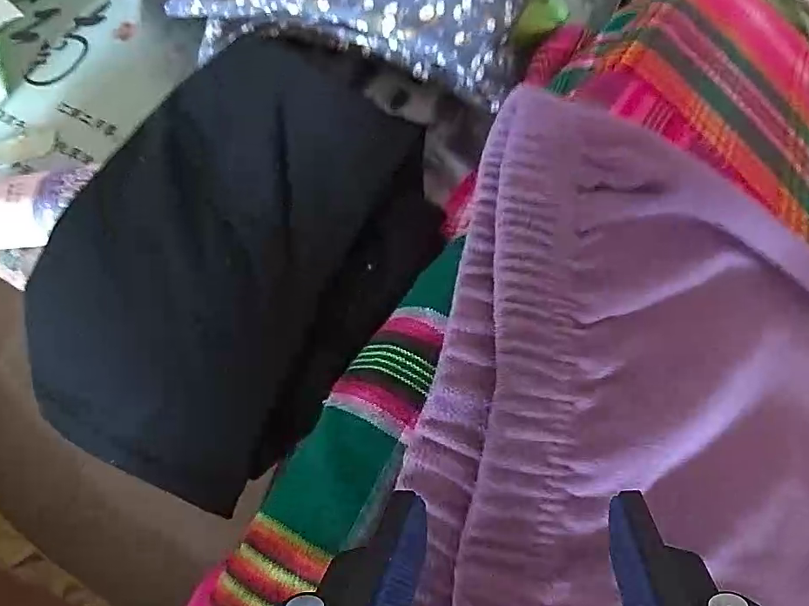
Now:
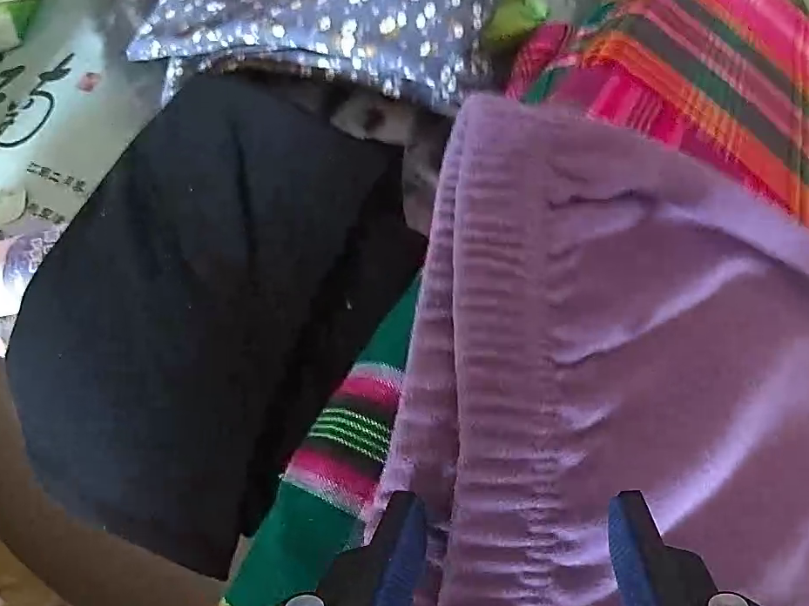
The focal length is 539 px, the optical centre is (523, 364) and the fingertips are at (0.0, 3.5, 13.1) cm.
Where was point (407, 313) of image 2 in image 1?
[448, 268]
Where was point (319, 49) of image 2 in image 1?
[359, 26]
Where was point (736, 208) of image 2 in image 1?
[736, 209]
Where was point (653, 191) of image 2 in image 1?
[667, 186]
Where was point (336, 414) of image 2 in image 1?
[381, 348]
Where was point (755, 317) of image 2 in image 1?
[743, 305]
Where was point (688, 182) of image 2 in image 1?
[697, 182]
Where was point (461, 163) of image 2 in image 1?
[506, 143]
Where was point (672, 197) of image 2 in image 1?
[683, 193]
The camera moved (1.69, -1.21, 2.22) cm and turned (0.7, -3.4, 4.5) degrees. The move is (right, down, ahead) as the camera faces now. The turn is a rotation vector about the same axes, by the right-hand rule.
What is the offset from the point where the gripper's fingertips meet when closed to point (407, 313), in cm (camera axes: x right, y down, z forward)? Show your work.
Match in image 1: (448, 268)
Lens distortion: small
Without the rotation = (448, 268) rotated by (-0.7, 3.4, -4.5) degrees = (474, 280)
Parallax in x = 474 - 407 = 67 px
Pixels from centre = 474 - 523 = -49 px
Depth = (focal length * move right - pixels from centre * move ahead) / parallax = (539 * 1.69 - (-49) * 2.22) / 67 = (910.91 - (-108.78)) / 67 = 1019.69 / 67 = 15.2 cm
Right of the camera = (x - centre x) * depth / focal length = (407 - 523) * 15.2 / 539 = -3.3 cm
Down from the camera = (y - centre y) * depth / focal length = (313 - 364) * 15.2 / 539 = -1.4 cm
From the fingertips = (right, down, depth) - fingertips = (-3.3, -1.4, 15.2) - (0.0, 3.5, 13.1) = (-3.3, -4.9, 2.1) cm
Between the fingers? no
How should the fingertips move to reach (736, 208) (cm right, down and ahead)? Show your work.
Match in image 1: (736, 209)
Lens distortion: too large to triangulate
Estimated depth ≈ 17.2 cm
Right of the camera ≈ 7.4 cm
Down from the camera ≈ -5.5 cm
From the fingertips = (right, down, depth) - fingertips = (7.4, -5.5, 17.2) - (0.0, 3.5, 13.1) = (7.4, -9.0, 4.1) cm
Between the fingers? no
